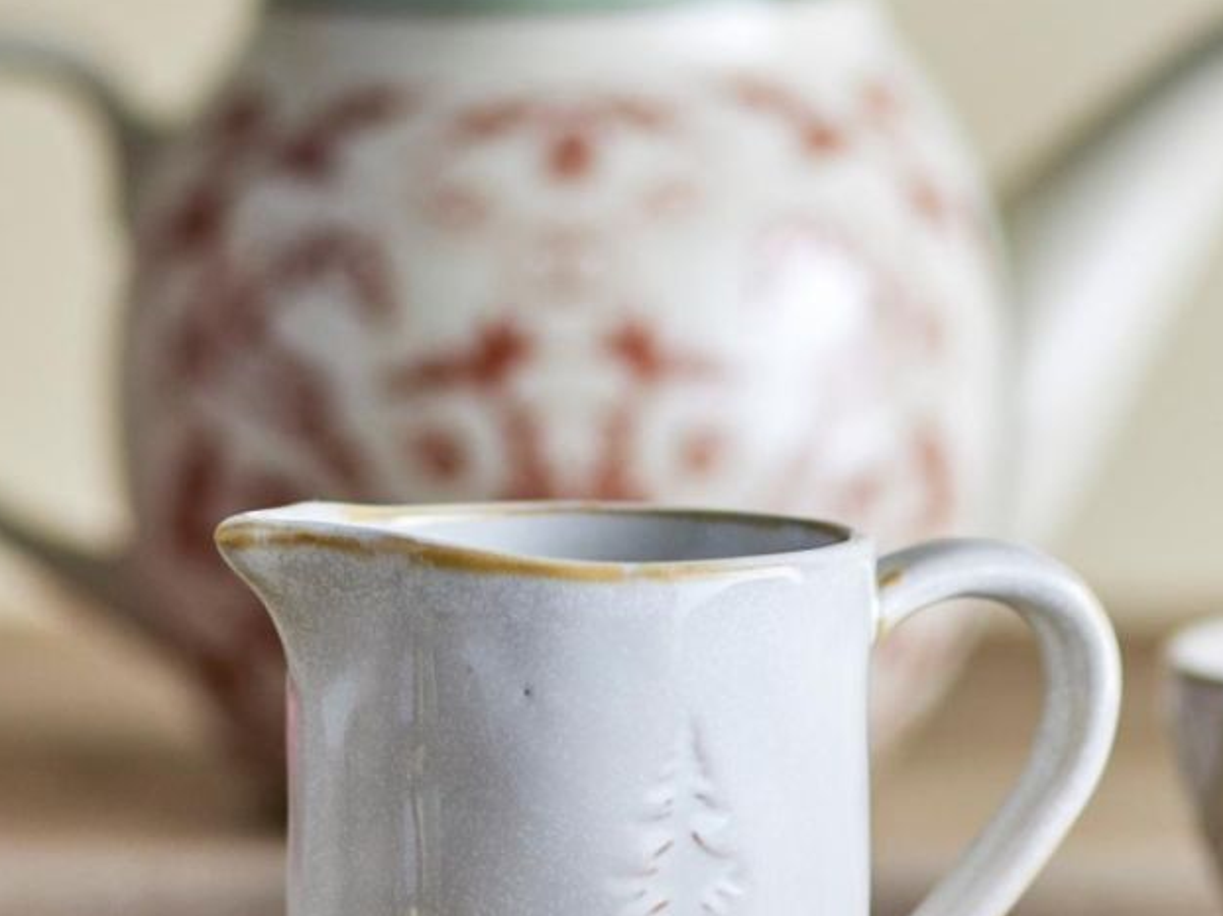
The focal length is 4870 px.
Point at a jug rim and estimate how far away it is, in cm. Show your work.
Position in the image: (557, 567)
Endpoints: (215, 531), (870, 543)
Span in the image = √((870 − 215)² + (543 − 531)²) = 655 px
Physical span ≈ 8.3 cm
Distance = focal length × physical span / span in the image = 4870 × 8.3 / 655 = 61.7 cm
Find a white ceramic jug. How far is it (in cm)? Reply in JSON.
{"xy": [620, 858], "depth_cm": 61.6}
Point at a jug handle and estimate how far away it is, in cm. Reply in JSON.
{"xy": [1029, 797], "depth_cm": 65.1}
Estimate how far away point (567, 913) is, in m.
0.616
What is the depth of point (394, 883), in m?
0.622
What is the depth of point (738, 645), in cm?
62.0
